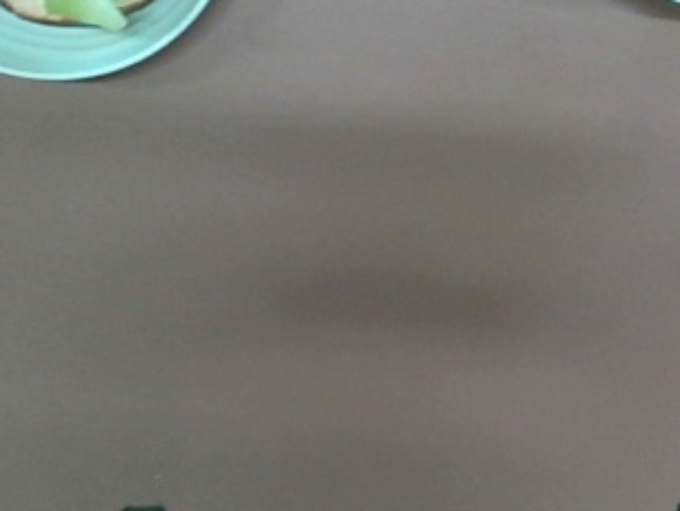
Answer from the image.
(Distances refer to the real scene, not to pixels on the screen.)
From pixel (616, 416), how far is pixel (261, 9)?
approx. 316 mm
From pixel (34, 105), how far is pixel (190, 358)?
approx. 166 mm
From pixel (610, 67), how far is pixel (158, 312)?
approx. 293 mm
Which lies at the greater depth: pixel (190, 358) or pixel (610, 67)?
pixel (190, 358)
